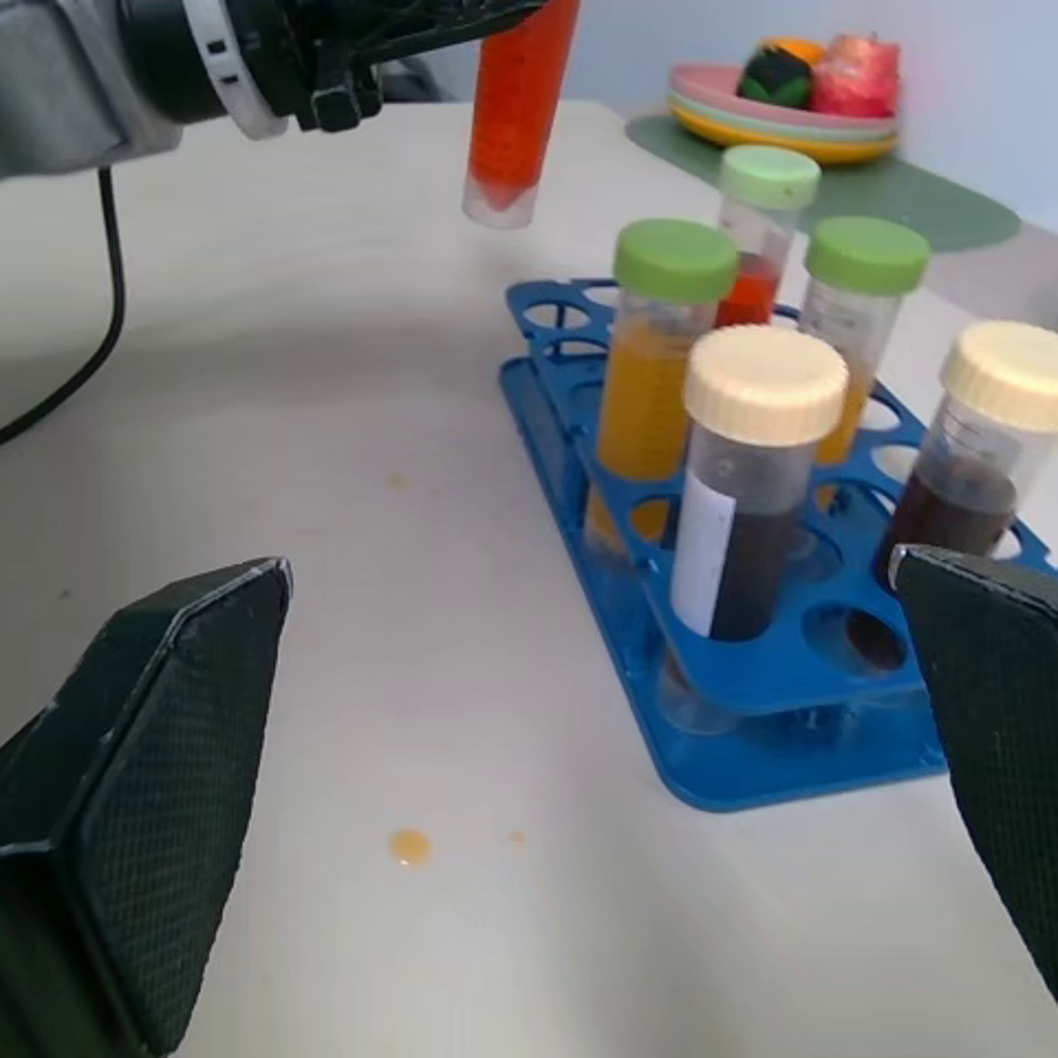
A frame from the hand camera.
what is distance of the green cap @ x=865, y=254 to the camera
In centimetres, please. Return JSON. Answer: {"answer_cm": 24.8}
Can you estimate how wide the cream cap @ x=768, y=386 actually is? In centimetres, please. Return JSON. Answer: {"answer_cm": 3.3}
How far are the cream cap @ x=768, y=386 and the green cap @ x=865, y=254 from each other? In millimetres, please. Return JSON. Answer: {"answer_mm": 97}
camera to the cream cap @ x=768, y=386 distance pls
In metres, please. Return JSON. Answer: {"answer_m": 0.179}
